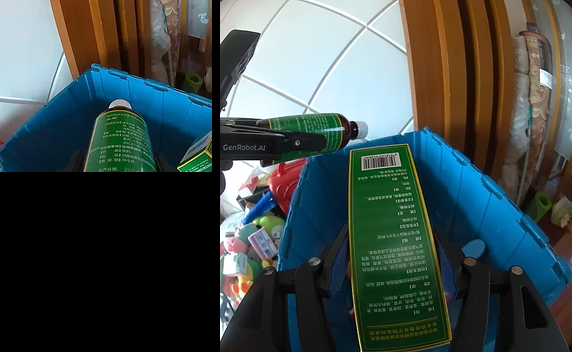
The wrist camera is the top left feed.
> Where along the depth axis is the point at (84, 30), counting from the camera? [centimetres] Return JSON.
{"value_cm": 57.3}
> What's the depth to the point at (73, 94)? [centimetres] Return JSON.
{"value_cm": 47.9}
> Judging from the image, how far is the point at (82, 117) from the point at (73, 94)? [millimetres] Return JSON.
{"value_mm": 90}
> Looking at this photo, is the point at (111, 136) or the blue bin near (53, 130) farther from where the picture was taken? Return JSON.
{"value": "blue bin near (53, 130)"}
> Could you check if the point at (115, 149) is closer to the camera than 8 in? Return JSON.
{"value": true}
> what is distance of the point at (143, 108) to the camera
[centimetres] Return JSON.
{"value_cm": 45.7}
